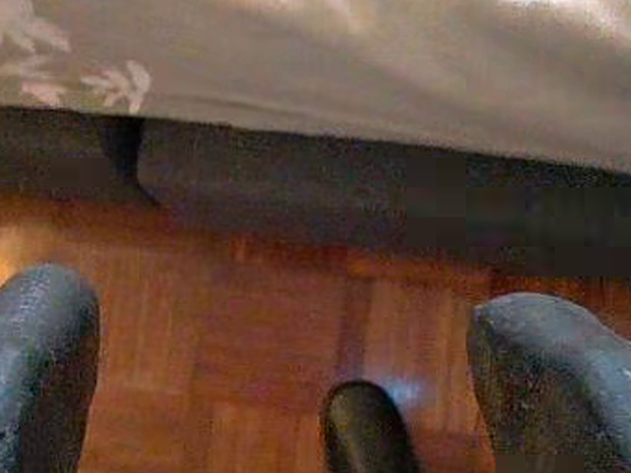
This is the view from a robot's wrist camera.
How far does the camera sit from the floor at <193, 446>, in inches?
26.6 inches.
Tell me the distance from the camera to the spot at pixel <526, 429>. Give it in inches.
3.5 inches.
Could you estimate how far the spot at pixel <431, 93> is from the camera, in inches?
12.7 inches.
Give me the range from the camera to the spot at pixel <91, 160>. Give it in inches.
17.4 inches.
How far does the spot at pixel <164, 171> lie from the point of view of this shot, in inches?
17.4 inches.
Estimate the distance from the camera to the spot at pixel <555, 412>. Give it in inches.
3.2 inches.
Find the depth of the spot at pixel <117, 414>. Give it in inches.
26.7 inches.
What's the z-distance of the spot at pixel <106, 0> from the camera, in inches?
11.5 inches.
